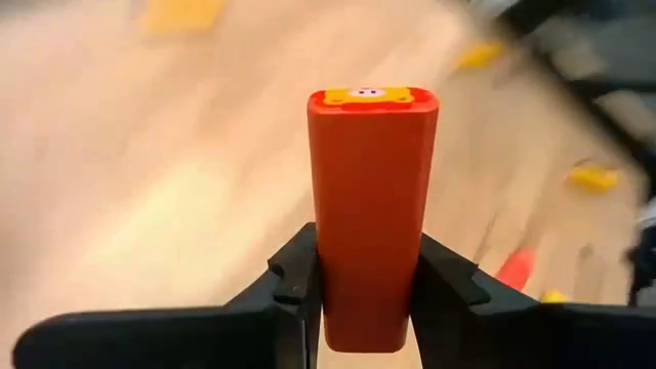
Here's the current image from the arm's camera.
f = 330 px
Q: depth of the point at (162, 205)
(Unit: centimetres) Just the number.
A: 26.1
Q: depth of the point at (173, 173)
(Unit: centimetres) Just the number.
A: 27.3
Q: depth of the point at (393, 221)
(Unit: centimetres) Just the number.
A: 7.7
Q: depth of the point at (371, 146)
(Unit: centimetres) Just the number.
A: 6.9
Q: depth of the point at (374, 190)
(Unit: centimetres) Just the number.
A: 7.3
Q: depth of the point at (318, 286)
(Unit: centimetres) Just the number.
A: 8.2
